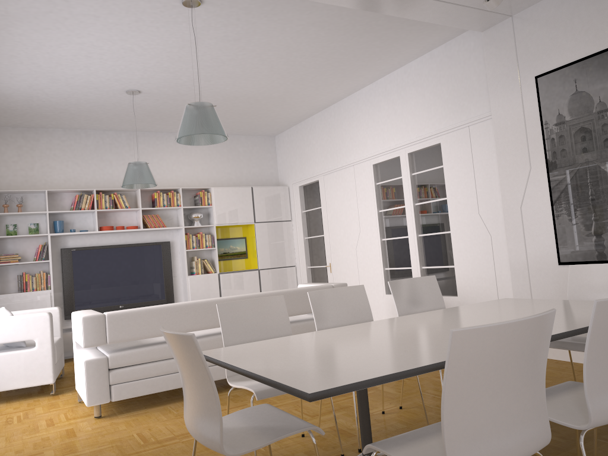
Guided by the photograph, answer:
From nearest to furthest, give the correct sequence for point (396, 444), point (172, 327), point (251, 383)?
1. point (396, 444)
2. point (251, 383)
3. point (172, 327)

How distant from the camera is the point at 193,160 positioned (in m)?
9.27

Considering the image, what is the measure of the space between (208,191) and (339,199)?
93.7 inches

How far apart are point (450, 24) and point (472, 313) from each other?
3.18 m

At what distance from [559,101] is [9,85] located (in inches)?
236

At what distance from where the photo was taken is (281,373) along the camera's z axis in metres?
2.08

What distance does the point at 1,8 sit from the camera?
4474 mm

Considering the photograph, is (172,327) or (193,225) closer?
(172,327)

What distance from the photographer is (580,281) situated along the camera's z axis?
3736 mm

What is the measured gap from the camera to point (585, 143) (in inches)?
179

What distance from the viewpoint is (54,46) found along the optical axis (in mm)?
5296

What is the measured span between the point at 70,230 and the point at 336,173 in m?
4.15

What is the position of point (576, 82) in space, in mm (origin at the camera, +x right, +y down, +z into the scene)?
(2379, -1178, 4601)

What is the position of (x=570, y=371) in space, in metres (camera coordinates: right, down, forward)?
(2.25, 1.31, 4.43)

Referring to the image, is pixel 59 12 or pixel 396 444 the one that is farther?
pixel 59 12

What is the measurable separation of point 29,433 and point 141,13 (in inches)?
144

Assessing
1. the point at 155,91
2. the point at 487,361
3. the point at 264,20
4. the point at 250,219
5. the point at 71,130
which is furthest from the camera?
the point at 250,219

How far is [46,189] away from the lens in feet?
26.5

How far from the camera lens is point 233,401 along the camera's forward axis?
449 centimetres

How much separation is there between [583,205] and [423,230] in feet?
7.61

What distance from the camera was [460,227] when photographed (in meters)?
6.09

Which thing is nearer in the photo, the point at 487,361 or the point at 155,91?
the point at 487,361

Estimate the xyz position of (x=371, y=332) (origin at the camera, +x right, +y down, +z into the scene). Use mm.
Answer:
(371, 638, 2898)
